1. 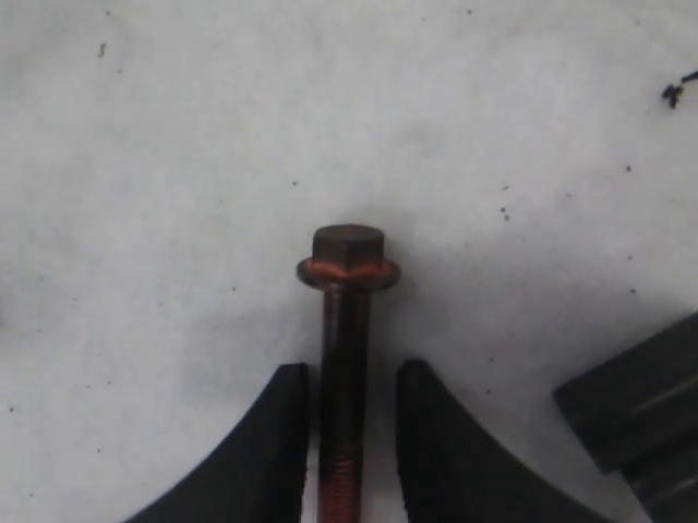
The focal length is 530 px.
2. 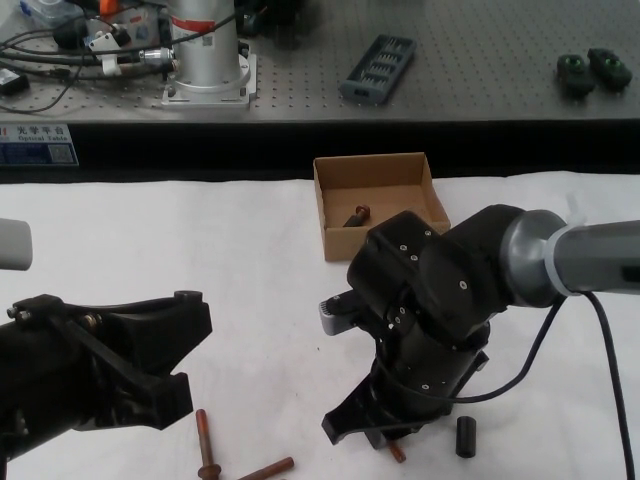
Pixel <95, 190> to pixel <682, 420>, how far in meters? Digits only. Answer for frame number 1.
0.126

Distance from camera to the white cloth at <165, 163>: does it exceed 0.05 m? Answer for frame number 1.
yes

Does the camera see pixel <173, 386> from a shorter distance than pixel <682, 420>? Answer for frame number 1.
no

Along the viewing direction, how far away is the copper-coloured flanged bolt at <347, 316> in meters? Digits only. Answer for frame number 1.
0.099

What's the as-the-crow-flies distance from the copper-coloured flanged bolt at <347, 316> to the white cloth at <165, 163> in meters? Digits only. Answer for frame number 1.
0.051

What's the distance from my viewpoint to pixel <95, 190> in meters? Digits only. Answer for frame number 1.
0.115

